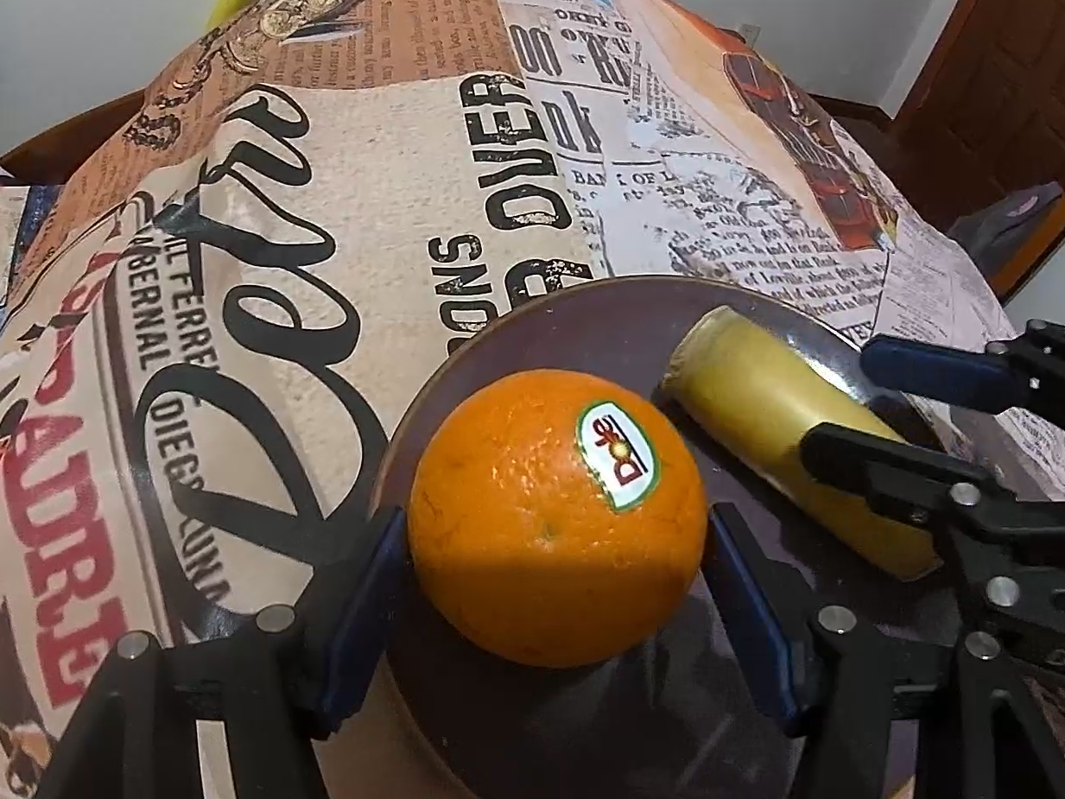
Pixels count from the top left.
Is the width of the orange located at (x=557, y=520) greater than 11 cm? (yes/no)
No.

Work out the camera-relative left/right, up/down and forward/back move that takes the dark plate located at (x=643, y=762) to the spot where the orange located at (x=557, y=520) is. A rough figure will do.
Left by 2 cm, then up by 7 cm, then back by 2 cm.

